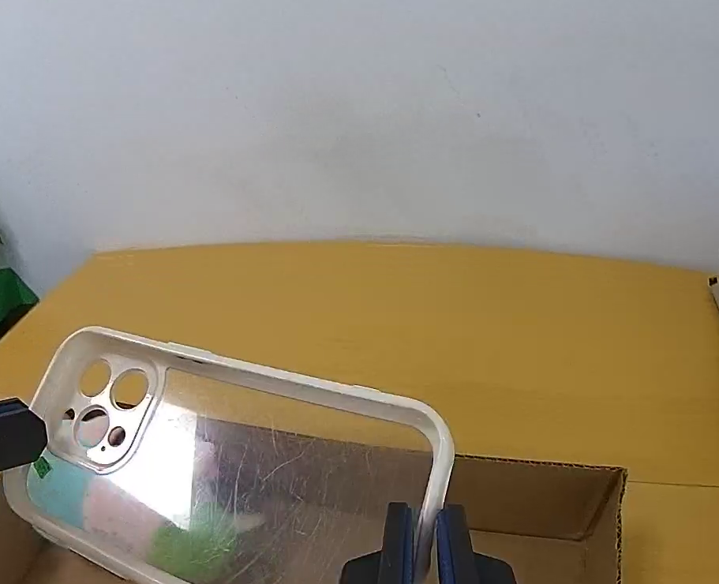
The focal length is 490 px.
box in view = True.
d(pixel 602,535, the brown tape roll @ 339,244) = Not found.
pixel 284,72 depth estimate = 62.7 cm.
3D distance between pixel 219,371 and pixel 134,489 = 4.4 cm.
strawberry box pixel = Strawberry box not visible.
